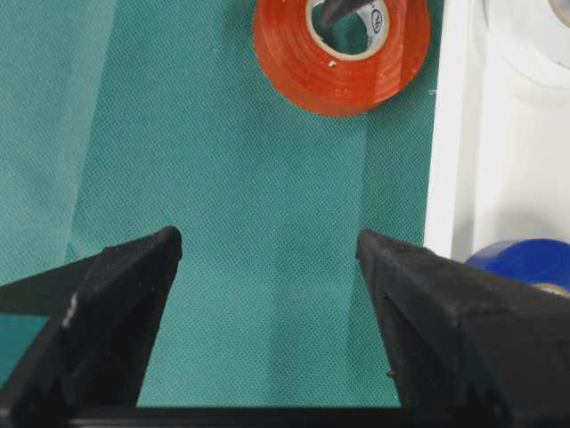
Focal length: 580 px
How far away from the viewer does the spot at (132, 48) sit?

Its depth is about 23.9 cm.

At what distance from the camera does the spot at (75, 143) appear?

Around 23.0 cm.

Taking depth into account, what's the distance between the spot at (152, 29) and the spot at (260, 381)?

It comes to 15.2 cm.

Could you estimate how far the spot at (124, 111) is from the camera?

The spot at (124, 111) sits about 23.5 cm away.

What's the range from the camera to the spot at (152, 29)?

It's 24.1 cm away.

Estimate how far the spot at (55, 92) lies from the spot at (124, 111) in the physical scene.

Around 2.7 cm.

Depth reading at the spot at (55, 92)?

I'd say 23.0 cm.

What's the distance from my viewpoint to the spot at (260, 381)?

Approximately 23.5 cm.

